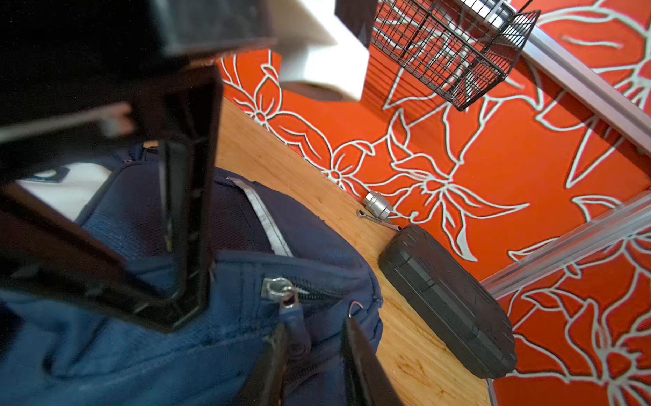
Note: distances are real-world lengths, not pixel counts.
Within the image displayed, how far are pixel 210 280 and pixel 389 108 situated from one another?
494mm

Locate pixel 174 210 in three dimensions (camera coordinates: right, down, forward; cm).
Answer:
(-4.5, 0.2, 6.8)

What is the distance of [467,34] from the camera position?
39.2cm

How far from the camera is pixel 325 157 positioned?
583mm

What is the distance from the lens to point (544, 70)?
38.4 centimetres

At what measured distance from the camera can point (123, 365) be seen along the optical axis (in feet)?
0.246

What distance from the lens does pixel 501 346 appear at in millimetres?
386

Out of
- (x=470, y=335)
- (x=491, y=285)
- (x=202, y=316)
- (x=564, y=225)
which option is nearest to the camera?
(x=202, y=316)

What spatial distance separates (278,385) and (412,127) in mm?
510

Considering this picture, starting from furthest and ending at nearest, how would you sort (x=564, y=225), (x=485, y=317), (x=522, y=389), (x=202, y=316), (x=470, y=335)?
(x=564, y=225)
(x=522, y=389)
(x=485, y=317)
(x=470, y=335)
(x=202, y=316)

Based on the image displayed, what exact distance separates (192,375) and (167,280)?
0.129ft

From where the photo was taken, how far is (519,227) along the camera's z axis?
53.1 cm

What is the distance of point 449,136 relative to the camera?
486 millimetres

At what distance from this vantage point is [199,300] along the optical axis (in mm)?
83

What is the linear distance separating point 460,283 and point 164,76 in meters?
0.507

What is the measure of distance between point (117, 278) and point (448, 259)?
1.691 feet

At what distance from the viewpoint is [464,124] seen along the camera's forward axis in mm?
469

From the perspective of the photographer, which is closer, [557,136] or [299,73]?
[299,73]

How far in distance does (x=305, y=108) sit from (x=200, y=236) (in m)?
0.518

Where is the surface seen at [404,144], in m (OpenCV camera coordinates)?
(0.171, -0.122, 0.519)

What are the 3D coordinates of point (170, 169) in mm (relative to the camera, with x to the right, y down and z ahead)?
(-45, -9, 65)

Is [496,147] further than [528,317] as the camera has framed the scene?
No

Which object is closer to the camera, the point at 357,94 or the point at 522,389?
the point at 357,94
